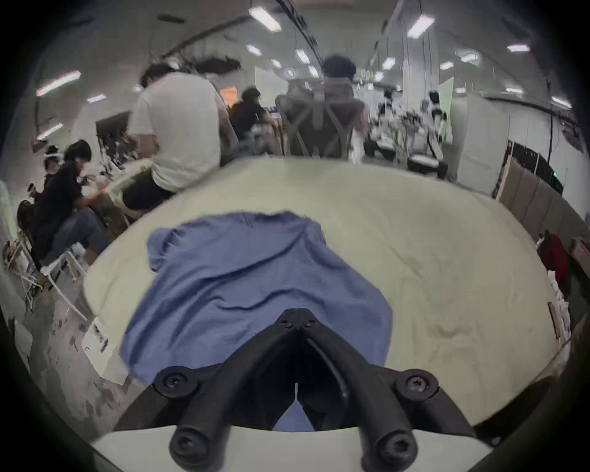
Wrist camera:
point (193,320) distance from lens (metres)	0.228
point (325,268) depth (metres)	0.311
spatial distance point (306,177) to point (325,268) (metres)	0.519
point (237,194) z distance from camera (metres)	0.616
nearest to cam (point (215,361)|point (306,177))	point (215,361)
camera-to-point (187,316) distance (metres)	0.232
depth of point (280,297) (metres)	0.264
